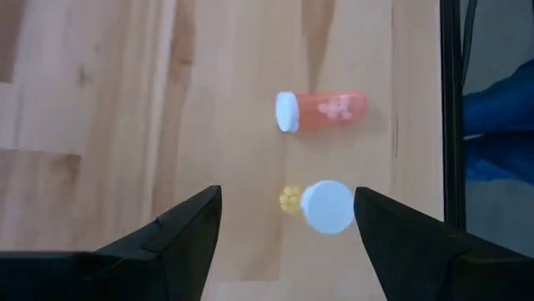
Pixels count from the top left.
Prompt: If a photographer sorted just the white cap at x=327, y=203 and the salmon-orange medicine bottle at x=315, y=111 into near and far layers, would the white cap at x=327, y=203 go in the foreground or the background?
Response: the foreground

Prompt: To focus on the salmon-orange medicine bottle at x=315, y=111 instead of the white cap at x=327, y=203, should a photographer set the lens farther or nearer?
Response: farther

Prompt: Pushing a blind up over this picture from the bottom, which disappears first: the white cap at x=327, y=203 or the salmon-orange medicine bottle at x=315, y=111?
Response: the white cap

